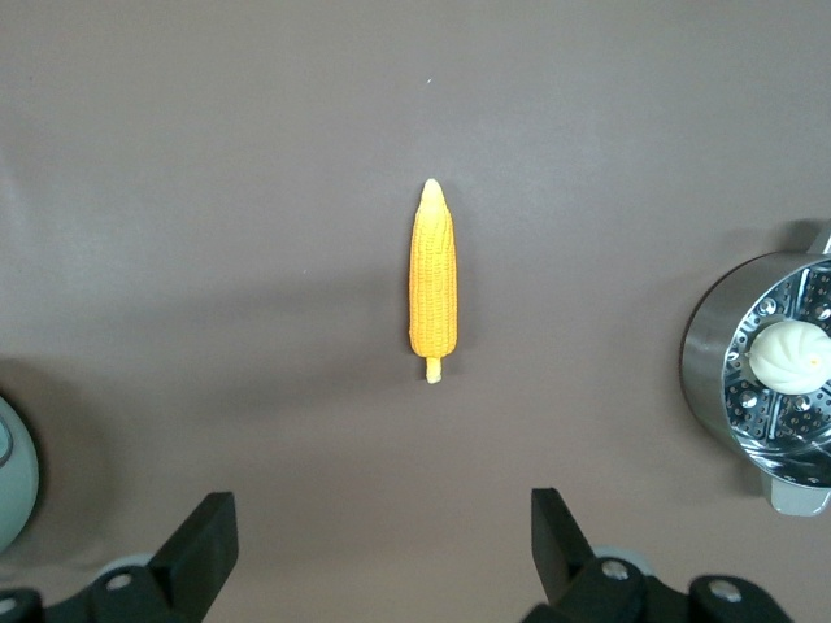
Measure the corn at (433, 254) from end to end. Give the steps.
Actual size ≈ 20.8 cm
Edges: (433, 179), (433, 382)
Size in pixels = 382 - 179 = 203 px
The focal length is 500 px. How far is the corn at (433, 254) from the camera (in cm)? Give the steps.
Distance from the camera = focal length * actual size / size in pixels = 500 * 20.8 / 203 = 51.2 cm
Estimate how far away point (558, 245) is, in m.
0.538
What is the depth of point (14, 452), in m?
0.517
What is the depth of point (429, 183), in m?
0.508
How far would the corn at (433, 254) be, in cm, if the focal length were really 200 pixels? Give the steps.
Distance from the camera = focal length * actual size / size in pixels = 200 * 20.8 / 203 = 20.5 cm
